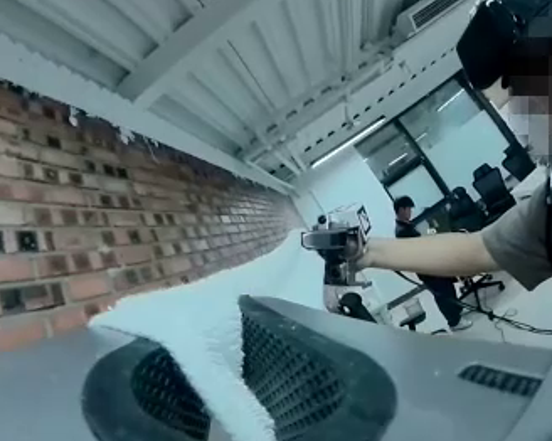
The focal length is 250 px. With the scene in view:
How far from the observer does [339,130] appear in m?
4.020

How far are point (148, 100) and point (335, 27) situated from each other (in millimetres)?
1561

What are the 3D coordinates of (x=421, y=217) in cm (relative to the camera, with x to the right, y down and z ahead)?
(241.5, 1.6, 410.4)

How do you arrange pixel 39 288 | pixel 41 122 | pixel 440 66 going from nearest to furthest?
1. pixel 39 288
2. pixel 41 122
3. pixel 440 66

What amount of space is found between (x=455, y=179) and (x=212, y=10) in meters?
4.494

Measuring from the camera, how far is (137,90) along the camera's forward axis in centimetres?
108.4

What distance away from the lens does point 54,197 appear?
0.479m

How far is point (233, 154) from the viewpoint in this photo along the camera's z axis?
8.762ft

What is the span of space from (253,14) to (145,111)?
2.535ft

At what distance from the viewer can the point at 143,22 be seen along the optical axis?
2.886 ft

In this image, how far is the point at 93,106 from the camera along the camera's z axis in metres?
0.753

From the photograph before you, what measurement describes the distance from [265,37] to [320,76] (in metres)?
0.980

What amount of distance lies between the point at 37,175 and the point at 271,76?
73.03 inches

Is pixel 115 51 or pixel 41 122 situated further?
pixel 115 51

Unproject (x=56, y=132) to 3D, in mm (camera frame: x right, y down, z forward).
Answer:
(-644, -243, 544)

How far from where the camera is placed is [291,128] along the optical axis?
249.2 cm

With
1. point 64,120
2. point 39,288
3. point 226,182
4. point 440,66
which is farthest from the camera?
point 440,66

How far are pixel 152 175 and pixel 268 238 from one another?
1170 millimetres

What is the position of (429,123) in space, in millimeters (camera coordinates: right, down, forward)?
(2737, -1562, 4013)

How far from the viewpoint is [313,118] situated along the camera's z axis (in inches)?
99.97

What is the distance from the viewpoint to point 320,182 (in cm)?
413.6

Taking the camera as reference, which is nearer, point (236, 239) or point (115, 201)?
point (115, 201)

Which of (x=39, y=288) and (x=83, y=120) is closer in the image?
(x=39, y=288)
